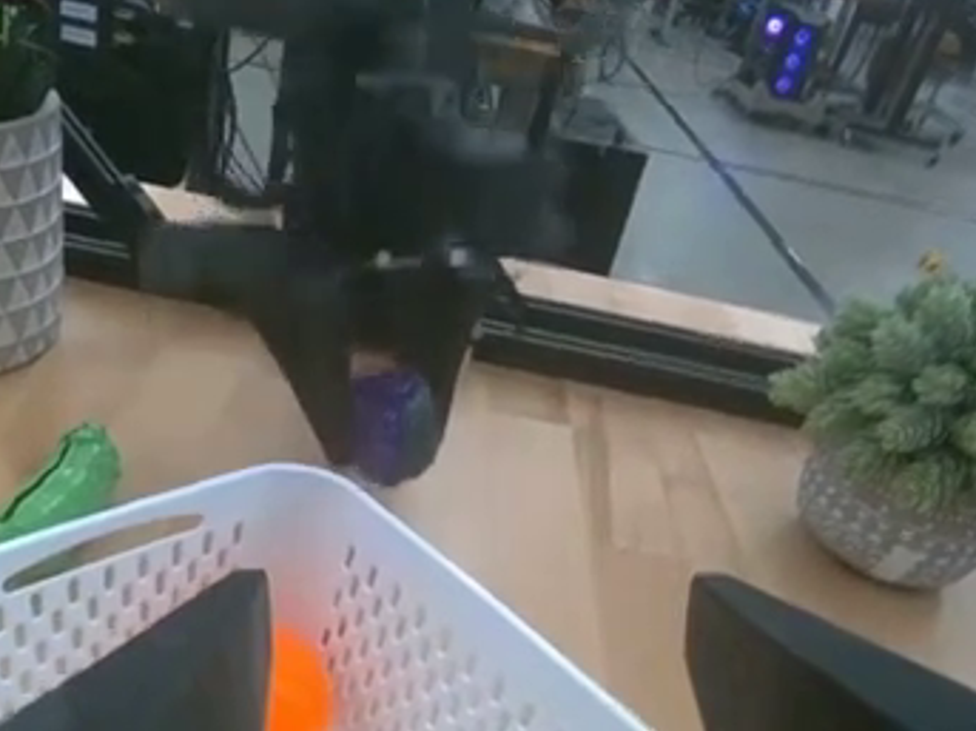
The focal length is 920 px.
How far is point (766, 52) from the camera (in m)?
4.23
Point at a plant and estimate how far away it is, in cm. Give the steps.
Location: (963, 399)
Edge pixels: (948, 514), (969, 279)
Apparent size = √((969 − 948)² + (514 − 279)²) = 236 px
Real size ≈ 10.8 cm
Depth = focal length × real size ÷ apparent size = 920 × 10.8 ÷ 236 = 42.1 cm
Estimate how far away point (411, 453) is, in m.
0.39
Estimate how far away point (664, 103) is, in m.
4.39
